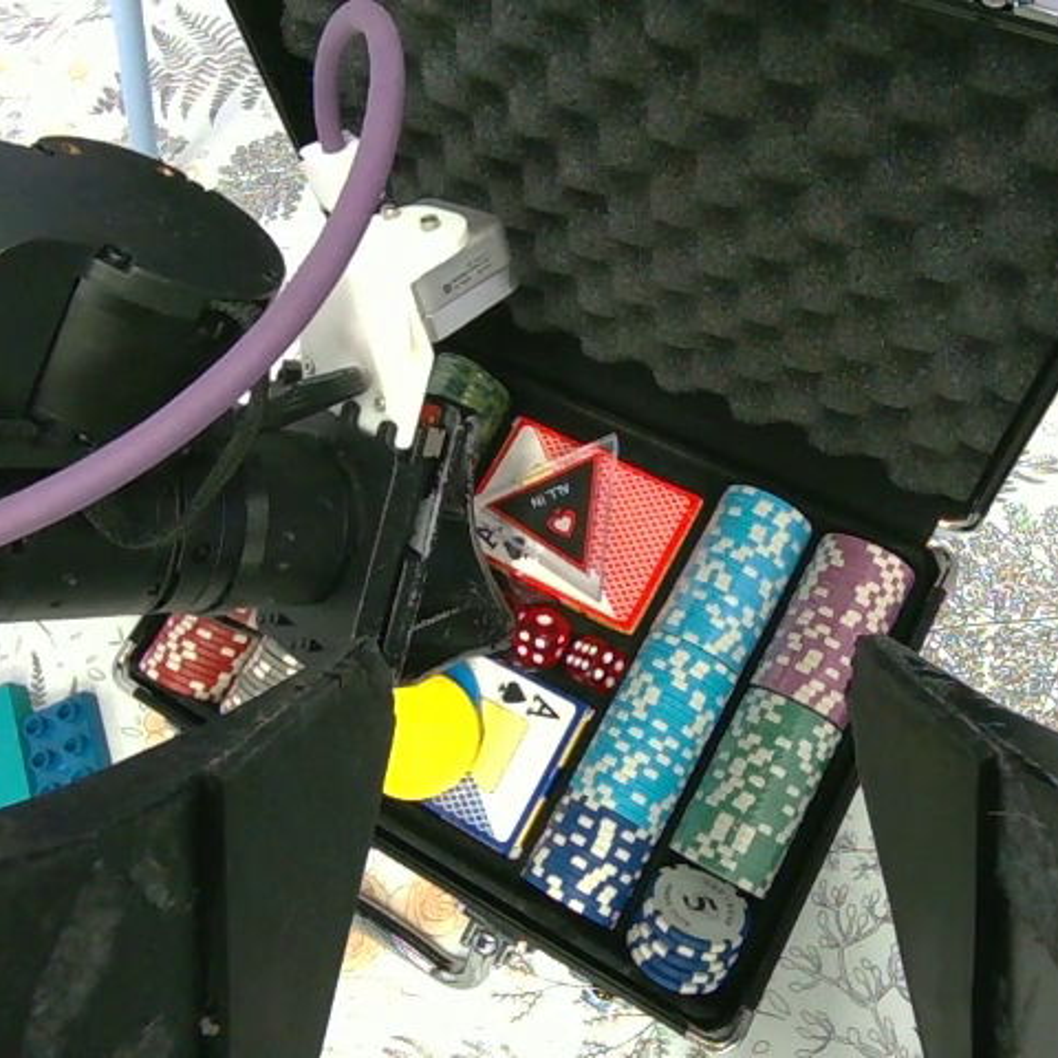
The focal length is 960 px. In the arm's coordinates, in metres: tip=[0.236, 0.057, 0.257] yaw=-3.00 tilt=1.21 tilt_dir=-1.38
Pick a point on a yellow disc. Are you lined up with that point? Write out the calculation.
Yellow disc: pixel (433, 739)
Going straight down, the gripper lands at: (706, 777)
Gap right in the picture ≈ -0.106 m
Gap up in the picture ≈ 0.016 m
Picture right, in the arm's axes = (cos(yaw), sin(yaw)) = (cos(-3.00), sin(-3.00)) = (-0.990, -0.141)
Picture up, in the arm's axes = (-sin(yaw), cos(yaw)) = (0.141, -0.990)
Move = gap right · picture right + gap up · picture up = -0.106 · (-0.990, -0.141) + 0.016 · (0.141, -0.990) = (0.107, -0.001) m
Goal = tip + move = (0.236, 0.057) + (0.107, -0.001) = (0.343, 0.056) m
Length of the move = √(0.107² + (-0.001)²) = 0.107 m
Lined up (within 0.02 m)? 0.107 ≥ 0.02, so no
